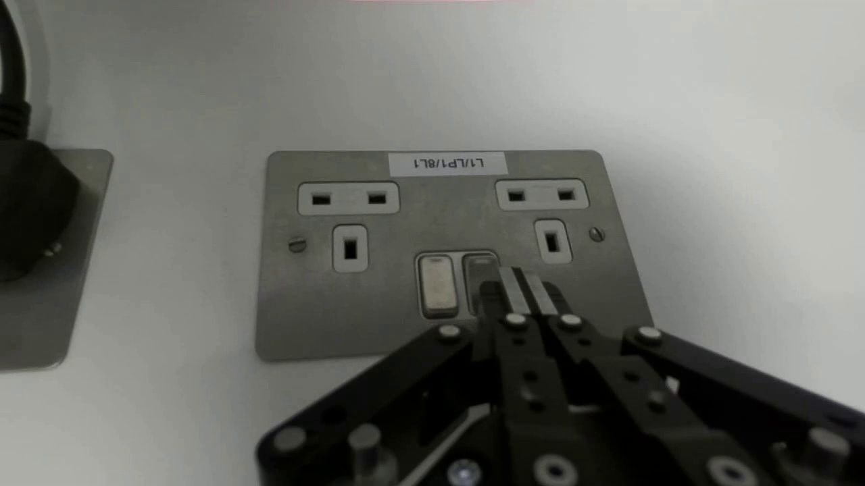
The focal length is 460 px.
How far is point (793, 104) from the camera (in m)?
0.240
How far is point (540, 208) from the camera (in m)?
0.195
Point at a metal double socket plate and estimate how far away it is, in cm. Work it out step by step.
Pixel: (446, 223)
Endpoints: (260, 256), (631, 255)
Apparent size = √((631 − 260)² + (256 − 255)²) = 371 px
Actual size ≈ 14.7 cm
Distance from the camera = focal length × actual size / apparent size = 460 × 14.7 / 371 = 18.2 cm
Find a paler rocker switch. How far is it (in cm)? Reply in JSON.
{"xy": [438, 283], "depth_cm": 17.5}
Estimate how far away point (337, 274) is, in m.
0.172
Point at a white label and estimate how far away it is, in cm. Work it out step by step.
Pixel: (448, 164)
Endpoints: (389, 165), (506, 163)
Apparent size = √((506 − 389)² + (165 − 163)²) = 117 px
Actual size ≈ 5.1 cm
Distance from the camera = focal length × actual size / apparent size = 460 × 5.1 / 117 = 20.1 cm
